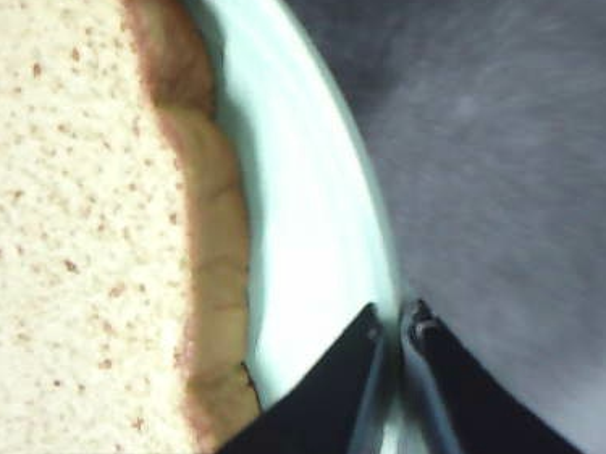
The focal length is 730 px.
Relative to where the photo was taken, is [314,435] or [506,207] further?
[506,207]

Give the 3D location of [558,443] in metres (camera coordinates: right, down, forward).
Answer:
(0.030, 0.025, 0.084)

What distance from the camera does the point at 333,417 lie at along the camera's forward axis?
91 millimetres

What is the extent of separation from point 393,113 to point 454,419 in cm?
17.1

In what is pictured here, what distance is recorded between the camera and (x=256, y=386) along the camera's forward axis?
0.187 m

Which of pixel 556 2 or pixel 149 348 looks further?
pixel 556 2

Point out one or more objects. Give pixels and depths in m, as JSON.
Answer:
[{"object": "bread", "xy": [29, 202], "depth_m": 0.191}]

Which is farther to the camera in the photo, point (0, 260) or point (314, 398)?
point (0, 260)

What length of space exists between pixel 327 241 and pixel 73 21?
0.245 ft

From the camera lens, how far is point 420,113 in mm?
242

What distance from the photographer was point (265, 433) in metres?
0.088

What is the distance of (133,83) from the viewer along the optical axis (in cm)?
16.3

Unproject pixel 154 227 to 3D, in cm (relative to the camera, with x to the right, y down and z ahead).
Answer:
(-3.3, 0.0, 17.1)

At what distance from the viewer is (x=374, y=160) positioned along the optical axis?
0.824 feet

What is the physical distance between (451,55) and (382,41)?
0.085 feet

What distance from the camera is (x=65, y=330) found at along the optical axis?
19.5 centimetres

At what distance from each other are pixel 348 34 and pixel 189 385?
136mm

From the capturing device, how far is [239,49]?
0.534ft
